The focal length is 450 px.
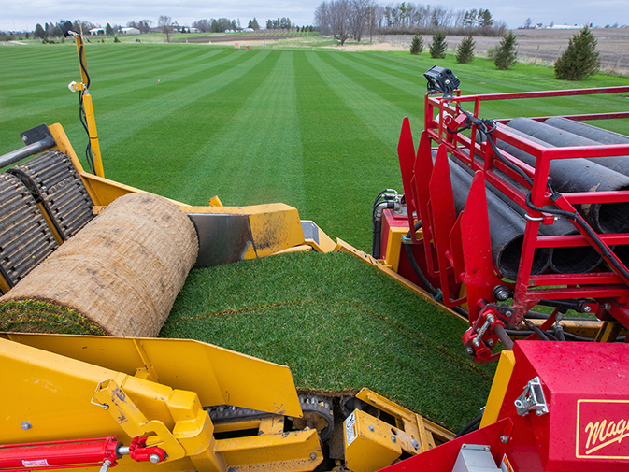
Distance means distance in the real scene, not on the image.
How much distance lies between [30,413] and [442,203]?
2763 mm

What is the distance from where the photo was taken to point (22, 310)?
2.46 m

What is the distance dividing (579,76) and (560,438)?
30150 millimetres

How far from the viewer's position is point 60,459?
2191mm

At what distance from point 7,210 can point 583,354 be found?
3738mm

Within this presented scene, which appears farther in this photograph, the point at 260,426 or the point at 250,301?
the point at 250,301

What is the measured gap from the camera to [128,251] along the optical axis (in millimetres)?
3148

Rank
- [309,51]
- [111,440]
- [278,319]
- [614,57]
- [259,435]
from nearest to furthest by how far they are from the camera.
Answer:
1. [111,440]
2. [259,435]
3. [278,319]
4. [614,57]
5. [309,51]

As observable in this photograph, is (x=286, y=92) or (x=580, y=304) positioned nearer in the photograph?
(x=580, y=304)

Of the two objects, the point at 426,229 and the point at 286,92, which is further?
the point at 286,92

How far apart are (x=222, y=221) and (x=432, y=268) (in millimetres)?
1954

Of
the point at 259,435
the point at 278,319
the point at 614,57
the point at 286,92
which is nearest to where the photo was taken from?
the point at 259,435

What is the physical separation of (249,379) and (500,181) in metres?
1.93

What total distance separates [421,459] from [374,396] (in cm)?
79

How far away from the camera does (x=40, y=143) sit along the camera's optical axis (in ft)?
13.5

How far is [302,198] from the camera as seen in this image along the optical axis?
8.67 metres

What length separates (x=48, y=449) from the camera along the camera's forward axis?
2.25 metres

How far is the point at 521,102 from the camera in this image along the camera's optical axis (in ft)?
70.6

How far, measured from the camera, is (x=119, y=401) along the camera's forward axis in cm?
207

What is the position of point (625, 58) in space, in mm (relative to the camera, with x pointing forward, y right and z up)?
(37994, 24963, 14292)

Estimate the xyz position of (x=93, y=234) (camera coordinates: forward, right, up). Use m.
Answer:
(3.15, -1.59, 0.01)

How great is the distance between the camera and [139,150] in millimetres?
11800

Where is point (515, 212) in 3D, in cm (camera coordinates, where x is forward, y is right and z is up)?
(300, 130, 15)
